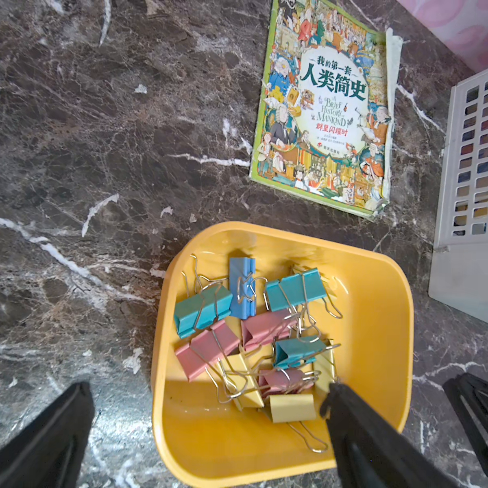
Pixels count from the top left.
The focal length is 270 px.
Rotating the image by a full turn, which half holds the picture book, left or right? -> right
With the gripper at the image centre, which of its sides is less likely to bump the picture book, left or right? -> left
